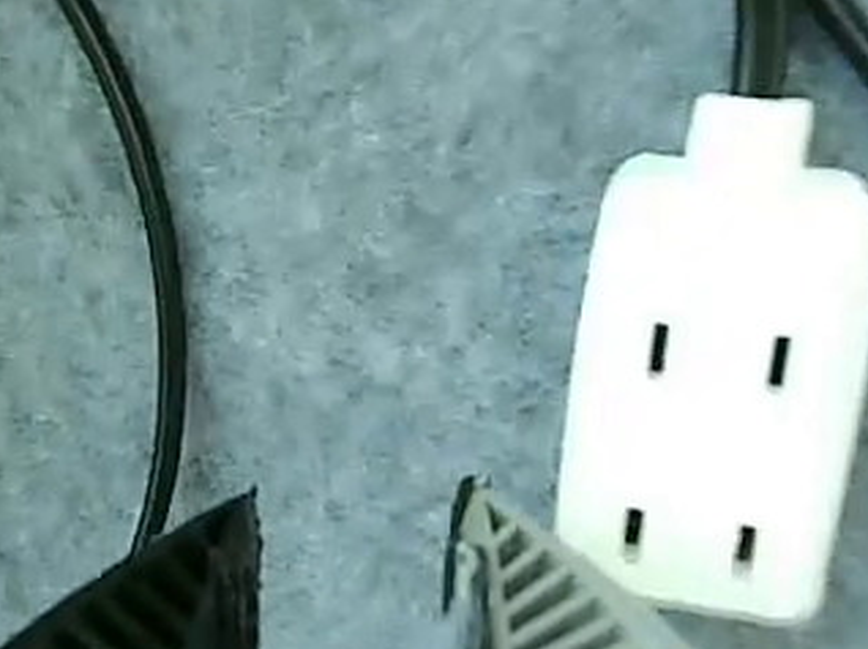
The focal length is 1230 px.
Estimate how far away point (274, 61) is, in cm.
15.2
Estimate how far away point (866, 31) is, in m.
0.13
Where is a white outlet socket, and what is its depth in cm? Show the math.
Pixel: (721, 383)
Edges: (678, 606), (768, 98)
Size in the image = √((768 − 678)² + (606 − 98)²) = 516 px
Real size ≈ 5.4 cm
Depth = focal length × real size / size in the image = 1230 × 5.4 / 516 = 12.9 cm
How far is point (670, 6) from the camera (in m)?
0.14
